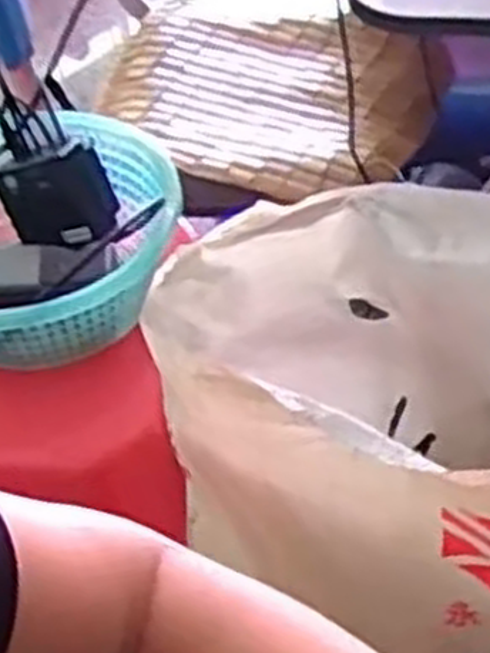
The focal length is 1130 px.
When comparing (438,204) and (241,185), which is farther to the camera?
(241,185)

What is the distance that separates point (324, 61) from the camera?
4.254 ft

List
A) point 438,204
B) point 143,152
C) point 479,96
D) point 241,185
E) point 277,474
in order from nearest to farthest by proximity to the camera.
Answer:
point 277,474 → point 438,204 → point 143,152 → point 241,185 → point 479,96

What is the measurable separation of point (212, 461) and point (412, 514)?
0.129 metres

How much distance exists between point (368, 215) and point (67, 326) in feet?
0.790

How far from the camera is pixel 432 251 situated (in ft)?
2.712

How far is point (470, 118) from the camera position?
1562 mm

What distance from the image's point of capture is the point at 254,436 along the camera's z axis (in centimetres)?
66.9

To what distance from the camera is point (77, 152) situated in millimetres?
961

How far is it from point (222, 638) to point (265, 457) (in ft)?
0.980

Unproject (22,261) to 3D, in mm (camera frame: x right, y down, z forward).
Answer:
(-180, -51, 949)

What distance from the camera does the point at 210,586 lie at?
39.0 centimetres

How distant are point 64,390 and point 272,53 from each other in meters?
0.581

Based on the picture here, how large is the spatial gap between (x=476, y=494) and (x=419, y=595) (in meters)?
0.168

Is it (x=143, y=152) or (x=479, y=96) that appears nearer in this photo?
(x=143, y=152)

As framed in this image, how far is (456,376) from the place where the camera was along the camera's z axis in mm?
928

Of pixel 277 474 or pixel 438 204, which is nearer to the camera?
pixel 277 474

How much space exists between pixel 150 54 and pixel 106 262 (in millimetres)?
536

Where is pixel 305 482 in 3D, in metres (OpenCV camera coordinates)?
(0.037, 0.096, 0.690)

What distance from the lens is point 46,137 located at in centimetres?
99.4

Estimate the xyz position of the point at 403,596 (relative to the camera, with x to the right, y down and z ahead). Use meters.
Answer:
(0.108, 0.183, 0.750)

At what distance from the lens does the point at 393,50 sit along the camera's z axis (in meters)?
1.228

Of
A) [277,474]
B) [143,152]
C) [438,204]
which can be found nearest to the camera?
[277,474]
